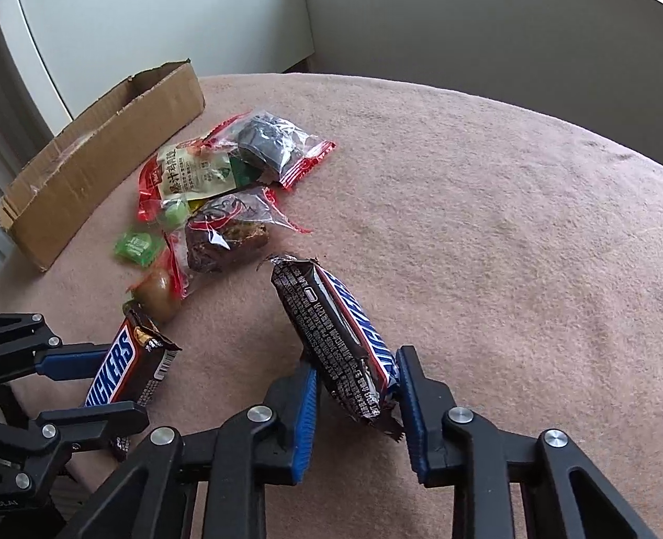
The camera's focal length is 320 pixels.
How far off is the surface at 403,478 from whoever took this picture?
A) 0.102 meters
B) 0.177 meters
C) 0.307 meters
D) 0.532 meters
A
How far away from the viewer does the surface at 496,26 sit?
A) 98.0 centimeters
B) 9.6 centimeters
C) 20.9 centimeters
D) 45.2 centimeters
D
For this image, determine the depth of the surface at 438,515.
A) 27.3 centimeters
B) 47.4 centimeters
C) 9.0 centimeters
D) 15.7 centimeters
C
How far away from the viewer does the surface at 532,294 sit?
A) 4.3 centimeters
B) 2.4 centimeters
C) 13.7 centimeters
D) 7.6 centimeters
C
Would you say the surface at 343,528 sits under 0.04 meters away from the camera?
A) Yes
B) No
B
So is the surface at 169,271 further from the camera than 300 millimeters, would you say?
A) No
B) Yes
A
